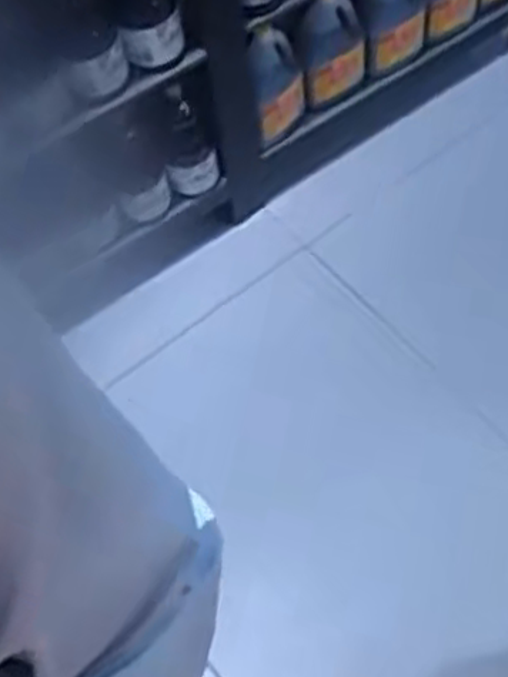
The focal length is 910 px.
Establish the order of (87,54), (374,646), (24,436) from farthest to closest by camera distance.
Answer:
(374,646) > (87,54) > (24,436)

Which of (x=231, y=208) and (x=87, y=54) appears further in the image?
(x=231, y=208)

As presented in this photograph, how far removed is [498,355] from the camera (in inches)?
81.93

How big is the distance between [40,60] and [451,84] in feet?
3.401

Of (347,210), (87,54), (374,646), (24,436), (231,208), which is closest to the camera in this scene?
(24,436)

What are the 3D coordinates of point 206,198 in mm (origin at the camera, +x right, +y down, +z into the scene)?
(-88, -259, 1665)

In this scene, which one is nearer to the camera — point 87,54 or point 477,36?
point 87,54

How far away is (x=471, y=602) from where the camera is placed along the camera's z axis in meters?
1.555

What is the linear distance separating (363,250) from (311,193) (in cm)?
21.5

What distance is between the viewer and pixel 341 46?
1.579 metres

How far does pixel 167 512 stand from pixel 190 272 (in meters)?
1.403

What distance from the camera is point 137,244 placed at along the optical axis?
1670 mm

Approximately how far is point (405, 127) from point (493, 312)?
0.475 m

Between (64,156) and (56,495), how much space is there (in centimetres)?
130.0

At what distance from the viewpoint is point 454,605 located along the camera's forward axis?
156.1cm

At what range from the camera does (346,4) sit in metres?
1.541

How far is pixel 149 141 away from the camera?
1.561 meters

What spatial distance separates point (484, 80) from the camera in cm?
185.7

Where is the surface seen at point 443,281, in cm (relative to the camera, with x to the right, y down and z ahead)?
(41.6, -12.7, 198.9)

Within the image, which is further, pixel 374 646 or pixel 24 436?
pixel 374 646

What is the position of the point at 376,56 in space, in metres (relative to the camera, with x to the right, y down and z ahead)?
(0.236, -0.546, 1.708)

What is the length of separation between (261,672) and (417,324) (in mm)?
847

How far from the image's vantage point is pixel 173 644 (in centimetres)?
40.4
